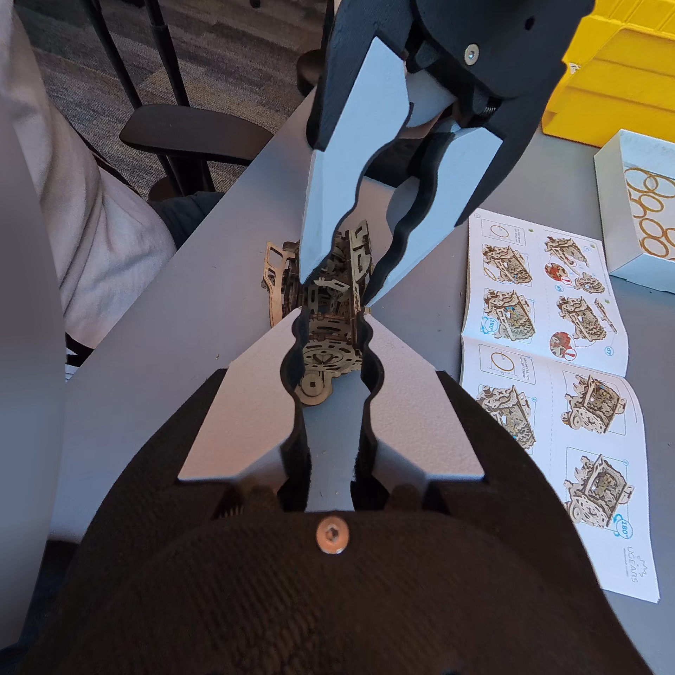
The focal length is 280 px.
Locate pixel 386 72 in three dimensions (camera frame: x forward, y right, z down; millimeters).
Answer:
(108, 19, -101)

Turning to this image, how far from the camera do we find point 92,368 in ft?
0.664

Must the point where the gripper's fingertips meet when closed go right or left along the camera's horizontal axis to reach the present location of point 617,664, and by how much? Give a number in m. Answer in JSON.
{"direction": "right", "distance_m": 0.041}

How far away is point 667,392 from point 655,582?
5.69 inches

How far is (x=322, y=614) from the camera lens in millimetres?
41

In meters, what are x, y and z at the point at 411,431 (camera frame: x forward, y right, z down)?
(0.074, 0.019, 0.024)

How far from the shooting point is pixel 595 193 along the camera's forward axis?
0.327 metres

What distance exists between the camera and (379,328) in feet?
0.382

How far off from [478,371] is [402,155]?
0.746 ft

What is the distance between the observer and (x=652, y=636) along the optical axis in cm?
17.4

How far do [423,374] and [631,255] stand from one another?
31.1cm

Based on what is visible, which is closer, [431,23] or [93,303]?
[431,23]

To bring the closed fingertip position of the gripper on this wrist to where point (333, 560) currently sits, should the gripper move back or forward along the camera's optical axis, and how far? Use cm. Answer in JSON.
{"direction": "back", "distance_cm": 10.6}

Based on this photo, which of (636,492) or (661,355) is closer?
(636,492)

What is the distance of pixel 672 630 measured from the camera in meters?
0.177

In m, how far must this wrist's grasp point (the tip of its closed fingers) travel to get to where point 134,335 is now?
0.164

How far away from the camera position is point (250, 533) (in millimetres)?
50

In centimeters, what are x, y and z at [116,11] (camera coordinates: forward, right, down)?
(158.7, -124.0, -183.0)

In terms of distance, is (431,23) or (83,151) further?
(83,151)

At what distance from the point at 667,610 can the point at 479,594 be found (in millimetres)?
269

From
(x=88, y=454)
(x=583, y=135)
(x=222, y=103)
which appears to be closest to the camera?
(x=88, y=454)

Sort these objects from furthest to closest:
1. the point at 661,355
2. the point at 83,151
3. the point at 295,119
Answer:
the point at 295,119, the point at 661,355, the point at 83,151

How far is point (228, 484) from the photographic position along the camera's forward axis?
0.062m

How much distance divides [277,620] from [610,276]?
384 mm

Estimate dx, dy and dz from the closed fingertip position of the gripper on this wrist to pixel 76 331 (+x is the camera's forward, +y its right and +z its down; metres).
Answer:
(0.077, -0.211, 0.008)

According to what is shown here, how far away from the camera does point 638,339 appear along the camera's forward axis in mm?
257

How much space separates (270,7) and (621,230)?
101.47 inches
